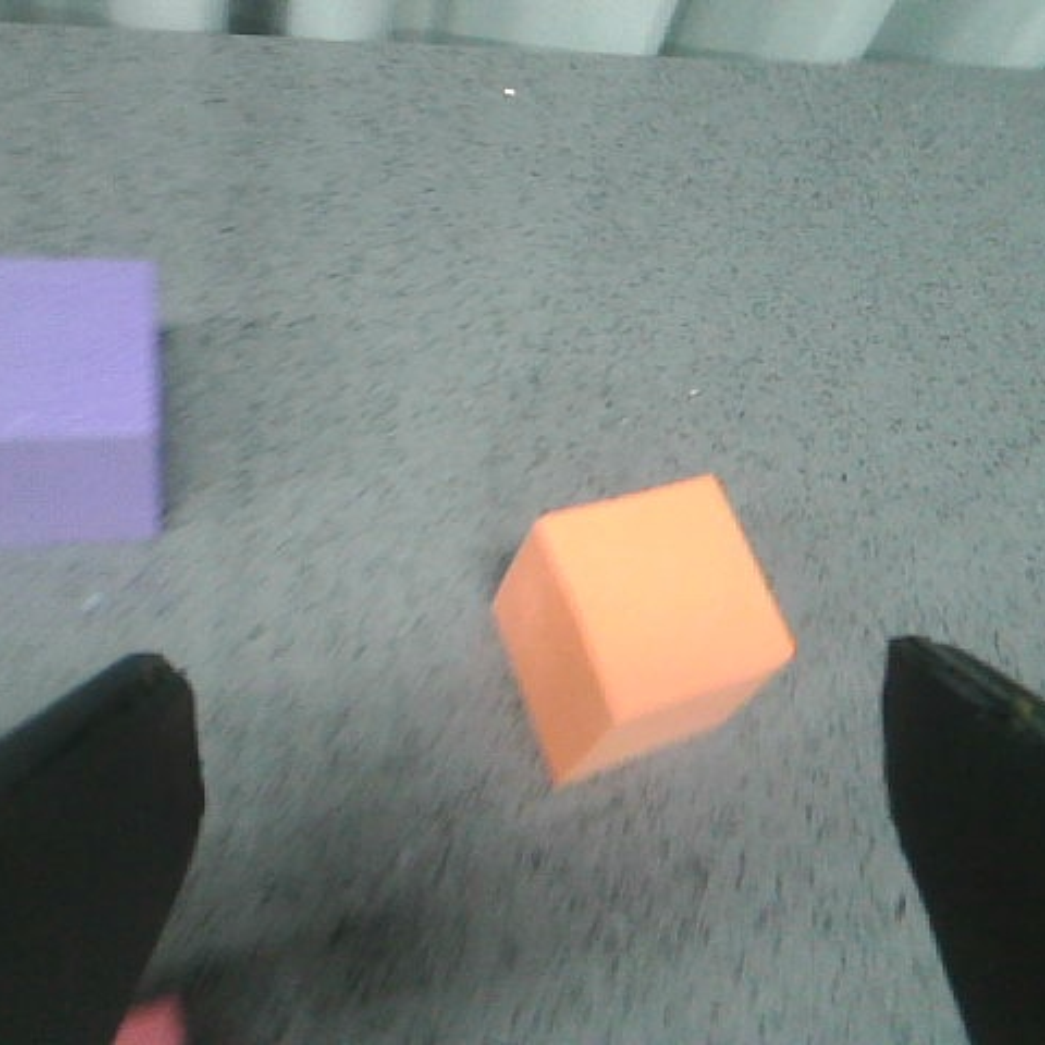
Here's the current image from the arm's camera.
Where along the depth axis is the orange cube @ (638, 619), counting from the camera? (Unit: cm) 28.8
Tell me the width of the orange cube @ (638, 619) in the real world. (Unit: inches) 3.3
